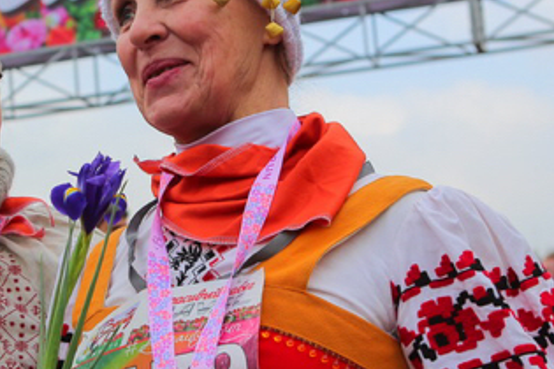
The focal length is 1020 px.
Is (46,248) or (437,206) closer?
(437,206)

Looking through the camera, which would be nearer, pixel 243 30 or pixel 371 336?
pixel 371 336

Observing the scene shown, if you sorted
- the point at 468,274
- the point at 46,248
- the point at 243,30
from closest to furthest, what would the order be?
the point at 468,274 < the point at 243,30 < the point at 46,248

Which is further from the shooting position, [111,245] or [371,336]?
[111,245]

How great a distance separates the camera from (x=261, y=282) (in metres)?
1.40

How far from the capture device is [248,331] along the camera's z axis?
1354 millimetres

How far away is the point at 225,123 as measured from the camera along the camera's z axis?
162cm

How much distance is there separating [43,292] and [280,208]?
14.1 inches

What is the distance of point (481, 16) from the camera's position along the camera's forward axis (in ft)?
23.9

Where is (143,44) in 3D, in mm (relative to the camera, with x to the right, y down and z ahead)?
(-209, -217, 1591)

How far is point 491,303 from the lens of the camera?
1332 millimetres

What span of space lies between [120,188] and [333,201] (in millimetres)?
296

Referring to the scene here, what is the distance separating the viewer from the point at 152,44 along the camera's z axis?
1586mm

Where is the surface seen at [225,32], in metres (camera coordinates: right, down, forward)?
(-0.08, -0.23, 1.59)

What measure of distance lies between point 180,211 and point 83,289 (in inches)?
8.8

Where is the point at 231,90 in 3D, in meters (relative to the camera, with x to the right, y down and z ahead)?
(-0.07, -0.15, 1.60)

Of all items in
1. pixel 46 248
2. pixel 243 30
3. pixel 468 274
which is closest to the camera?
pixel 468 274

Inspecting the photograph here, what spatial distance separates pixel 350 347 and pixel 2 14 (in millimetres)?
7130

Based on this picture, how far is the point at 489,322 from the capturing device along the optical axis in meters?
1.32

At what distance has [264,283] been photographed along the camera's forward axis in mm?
1394

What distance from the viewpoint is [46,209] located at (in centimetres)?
209

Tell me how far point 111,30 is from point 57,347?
63cm

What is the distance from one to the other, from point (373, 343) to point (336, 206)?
0.65 feet
